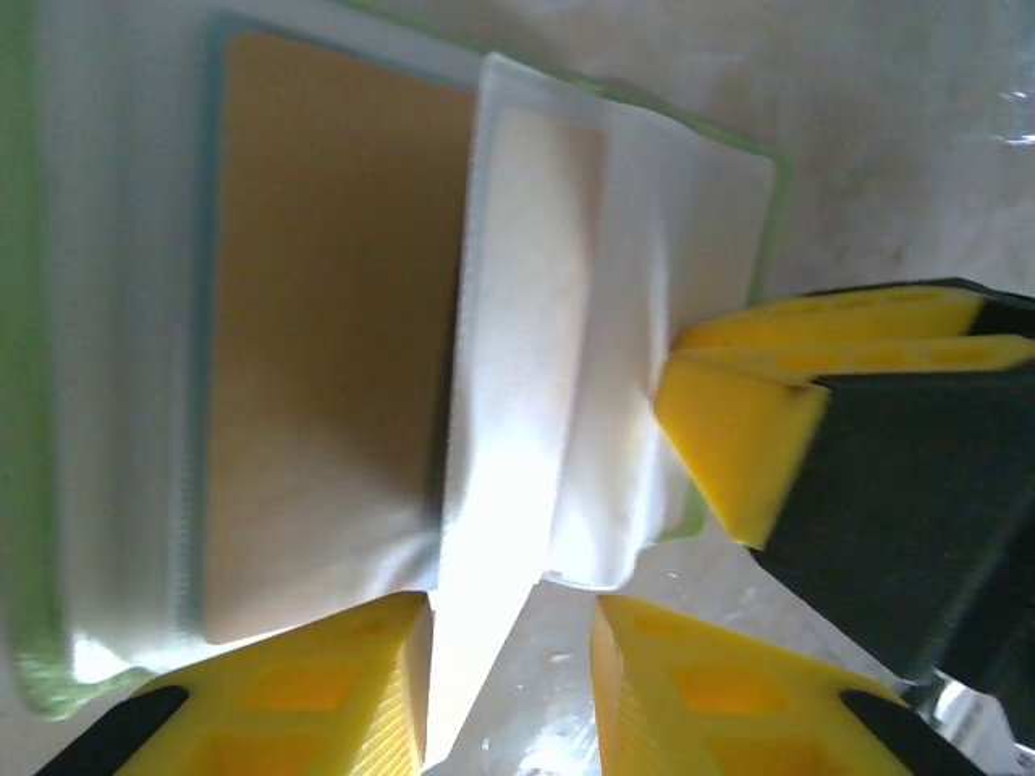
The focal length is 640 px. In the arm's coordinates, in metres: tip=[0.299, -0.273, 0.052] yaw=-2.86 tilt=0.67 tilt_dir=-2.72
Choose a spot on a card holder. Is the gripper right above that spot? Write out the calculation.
Card holder: at (325, 324)
Going straight down, the gripper lands at: (402, 526)
Gap right in the image ≈ -0.010 m
Gap up in the image ≈ 0.040 m
Image right, in the arm's axes = (cos(yaw), sin(yaw)) = (cos(-2.86), sin(-2.86)) = (-0.961, -0.278)
Image up, in the arm's axes = (-sin(yaw), cos(yaw)) = (0.278, -0.961)
Move = gap right * image right + gap up * image up = -0.010 * (-0.961, -0.278) + 0.040 * (0.278, -0.961) = (0.021, -0.036) m
Goal = tip + move = (0.299, -0.273) + (0.021, -0.036) = (0.320, -0.309) m
Length of the move = sqrt(0.021^2 + (-0.036)^2) = 0.042 m
Lined up (within 0.02 m)? 0.042 >= 0.02, so no
